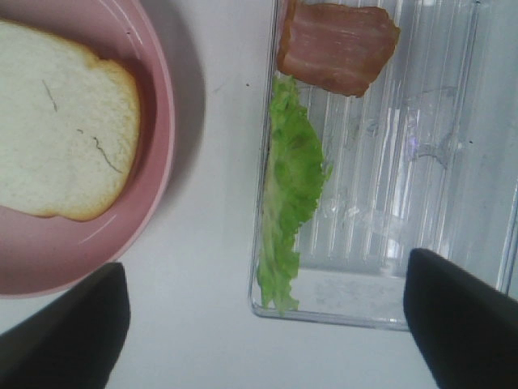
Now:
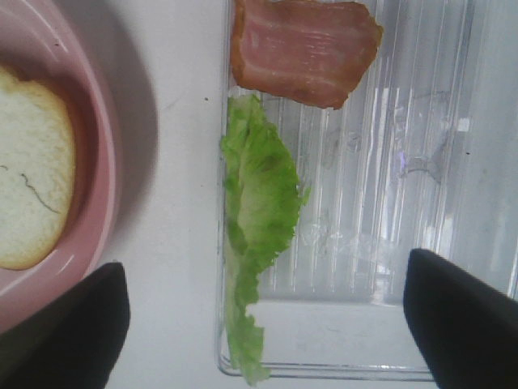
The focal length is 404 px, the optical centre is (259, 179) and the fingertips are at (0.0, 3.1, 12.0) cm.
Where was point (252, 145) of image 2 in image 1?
[286, 121]
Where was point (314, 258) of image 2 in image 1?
[333, 230]
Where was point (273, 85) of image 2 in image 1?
[306, 74]
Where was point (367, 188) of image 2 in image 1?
[382, 169]
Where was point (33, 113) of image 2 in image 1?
[108, 86]
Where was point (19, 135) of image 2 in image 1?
[95, 104]
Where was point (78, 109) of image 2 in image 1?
[143, 86]
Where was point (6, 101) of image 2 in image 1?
[87, 75]
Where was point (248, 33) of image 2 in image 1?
[287, 29]
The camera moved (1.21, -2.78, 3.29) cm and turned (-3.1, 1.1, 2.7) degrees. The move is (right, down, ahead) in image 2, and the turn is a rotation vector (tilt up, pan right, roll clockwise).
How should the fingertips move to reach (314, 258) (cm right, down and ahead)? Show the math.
In image 1: (333, 230)
Lens distortion: small
With the camera's turn undone = (333, 230) rotated by (3.1, -1.1, -2.7) degrees = (326, 204)
Shift in y = 204 - 258 = -54 px
Pixels from centre = 204 - 179 = 25 px
Depth = (focal length · move down - pixels from centre · move ahead) / shift = (404 · (-2.78) - 25 · 3.29) / (-54) = (-1123.12 - 82.25) / (-54) = -1205.37 / (-54) = 22.3 cm
Right of the camera = (x - centre x) · depth / focal length = (314 - 259) · 22.3 / 404 = 3.0 cm
Down from the camera = (y - centre y) · depth / focal length = (258 - 179) · 22.3 / 404 = 4.4 cm
From the fingertips = (right, down, depth) - fingertips = (3.0, 4.4, 22.3) - (0.0, 3.1, 12.0) = (3.0, 1.3, 10.3) cm
Between the fingers? no
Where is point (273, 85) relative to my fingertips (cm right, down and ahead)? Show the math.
In image 1: (306, 74)
Lens distortion: small
With the camera's turn undone = (306, 74) rotated by (3.1, -1.1, -2.7) degrees = (293, 49)
Shift in y = 49 - 85 = -36 px
Pixels from centre = 49 - 179 = -130 px
Depth = (focal length · move down - pixels from centre · move ahead) / shift = (404 · (-2.78) - (-130) · 3.29) / (-36) = (-1123.12 - (-427.7)) / (-36) = -695.42 / (-36) = 19.3 cm
Right of the camera = (x - centre x) · depth / focal length = (273 - 259) · 19.3 / 404 = 0.7 cm
Down from the camera = (y - centre y) · depth / focal length = (85 - 179) · 19.3 / 404 = -4.5 cm
From the fingertips = (right, down, depth) - fingertips = (0.7, -4.5, 19.3) - (0.0, 3.1, 12.0) = (0.7, -7.6, 7.3) cm
Between the fingers? no
